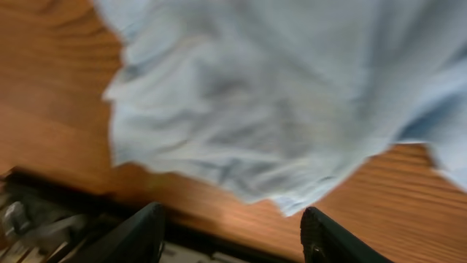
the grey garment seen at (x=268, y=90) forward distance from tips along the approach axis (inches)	3.6
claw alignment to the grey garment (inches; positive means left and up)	(-0.9, +1.0)
